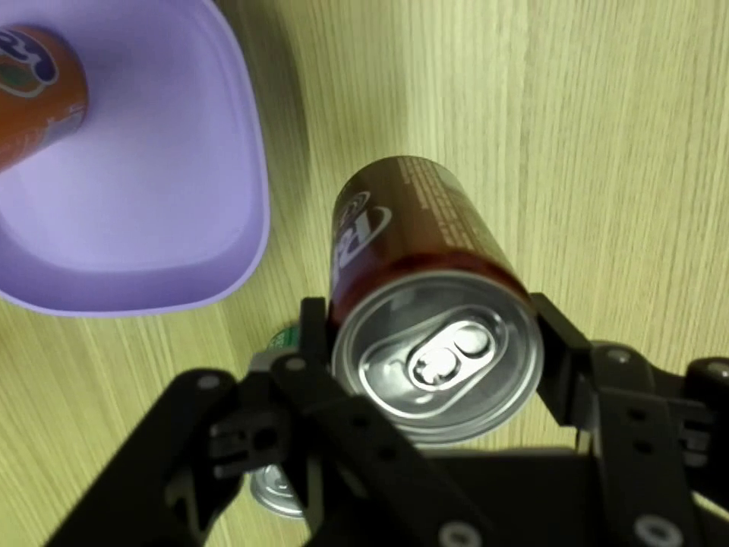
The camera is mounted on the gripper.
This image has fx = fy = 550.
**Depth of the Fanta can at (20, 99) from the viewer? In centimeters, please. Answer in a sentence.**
From the lens, the Fanta can at (20, 99) is about 21.4 cm away.

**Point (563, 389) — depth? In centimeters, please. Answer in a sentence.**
The range from the camera to point (563, 389) is 14.1 cm.

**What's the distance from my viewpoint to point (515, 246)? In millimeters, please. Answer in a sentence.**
In this image, the depth of point (515, 246) is roughly 334 mm.

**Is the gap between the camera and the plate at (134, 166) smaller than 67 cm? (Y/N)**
Y

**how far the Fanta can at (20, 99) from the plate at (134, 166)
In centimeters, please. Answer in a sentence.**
The 3D distance between the Fanta can at (20, 99) and the plate at (134, 166) comes to 8.6 cm.

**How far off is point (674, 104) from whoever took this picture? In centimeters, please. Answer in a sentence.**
Looking through the camera, point (674, 104) is about 29.7 cm away.

